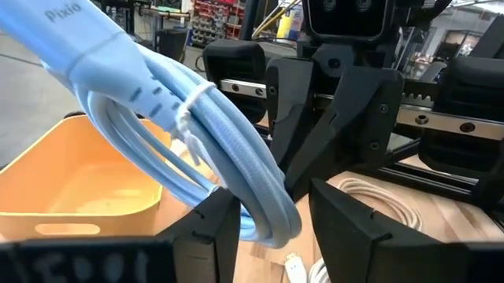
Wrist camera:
> What advance is still needed to bring the fingertips level with the yellow plastic bin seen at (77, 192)? (Unit: metres) No need to be exact.
It's 0.19 meters.
> If I want the jaws centered on the yellow plastic bin vertically in the wrist view, how far up or down do I go? (Unit: metres) No need to be exact.
About 0.12 meters down.
> Lateral offset, tool tip to the yellow plastic bin? (Unit: metres) No need to be exact.
I'd say 0.24 meters left.
